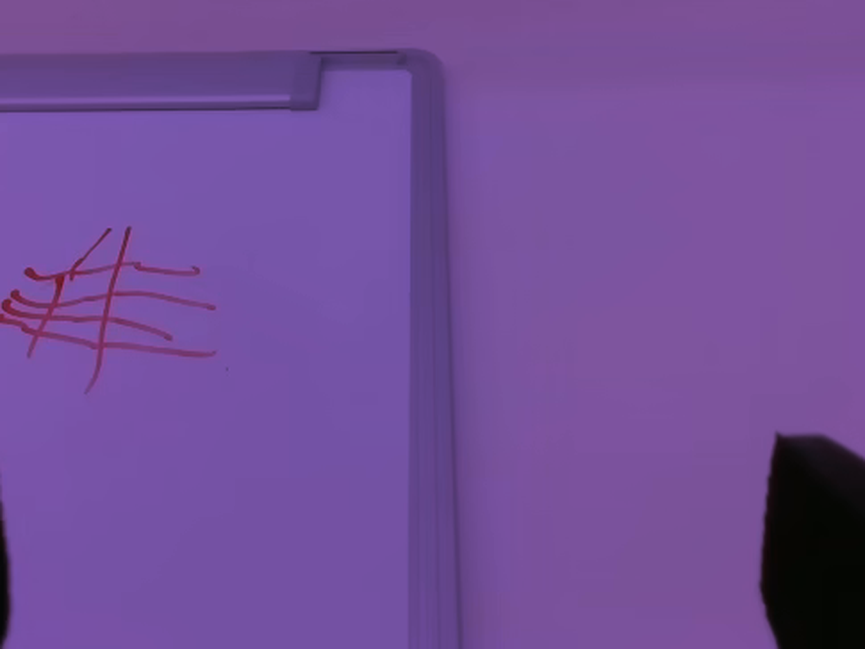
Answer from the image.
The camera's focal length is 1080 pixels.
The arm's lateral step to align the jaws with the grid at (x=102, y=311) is 10.7cm to the left.
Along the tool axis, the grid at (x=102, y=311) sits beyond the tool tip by 34.9cm.
